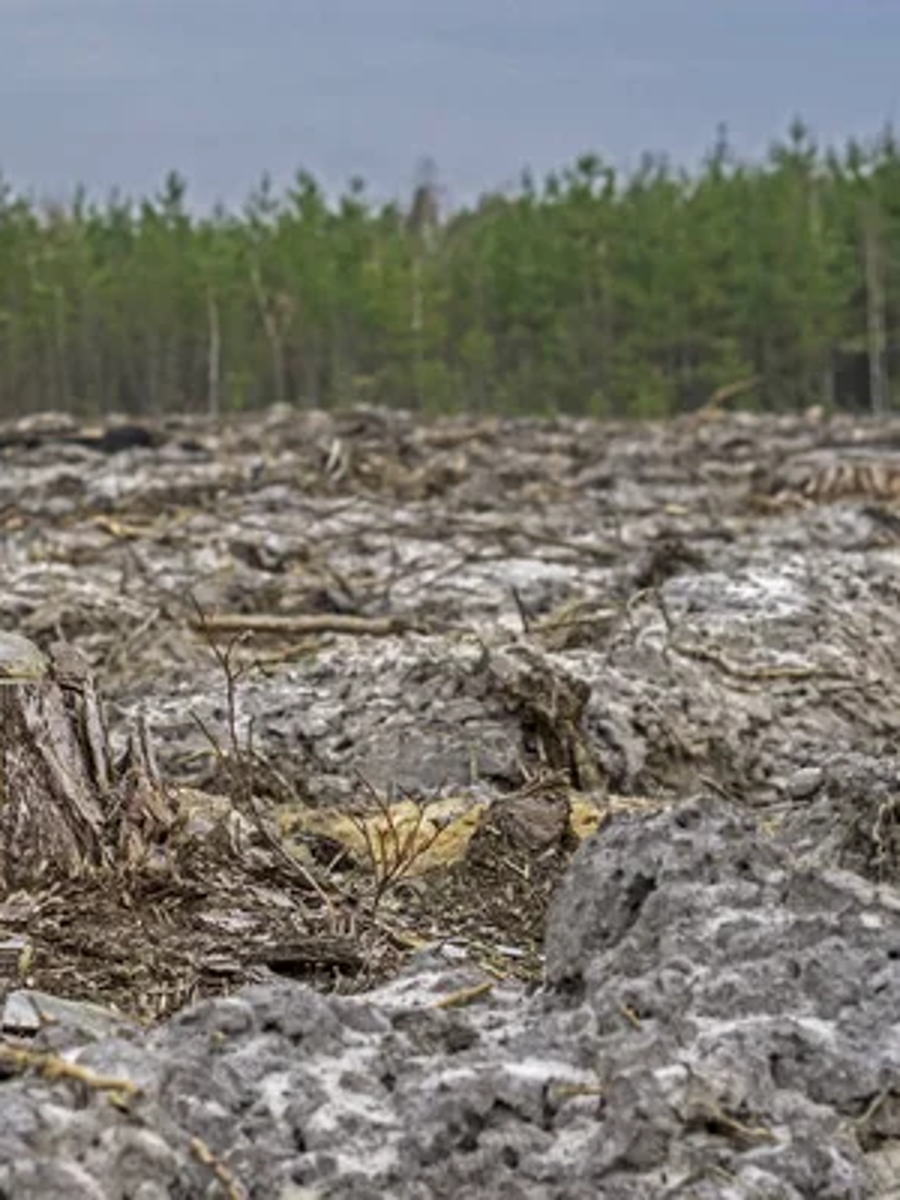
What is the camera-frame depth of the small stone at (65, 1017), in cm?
319.3
